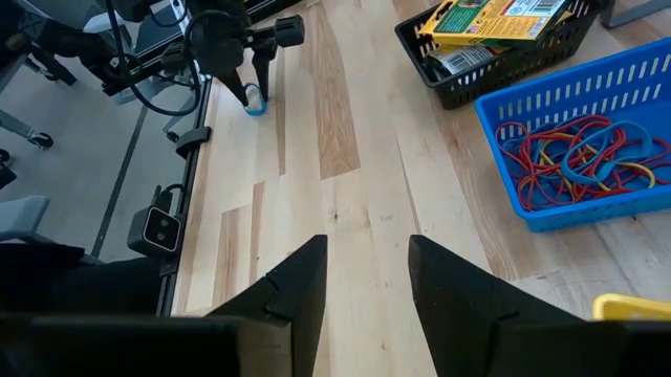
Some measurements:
Move the end effector until it points at the blue bin @ (615,87) — how far in each direction, sideways and vertical? Answer in cm.
Answer: Right 21 cm / up 4 cm.
Moving forward 7.5 cm along where it's aimed, does the hand stay short of the blue bin @ (615,87)? Return a boolean.
Answer: True
